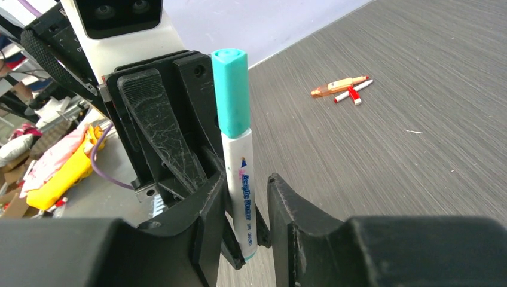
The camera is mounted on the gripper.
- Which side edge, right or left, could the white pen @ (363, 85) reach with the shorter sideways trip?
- right
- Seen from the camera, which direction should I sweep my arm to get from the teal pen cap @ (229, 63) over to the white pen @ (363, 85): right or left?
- right
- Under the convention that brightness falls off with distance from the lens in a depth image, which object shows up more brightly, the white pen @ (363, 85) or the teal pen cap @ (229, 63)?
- the teal pen cap
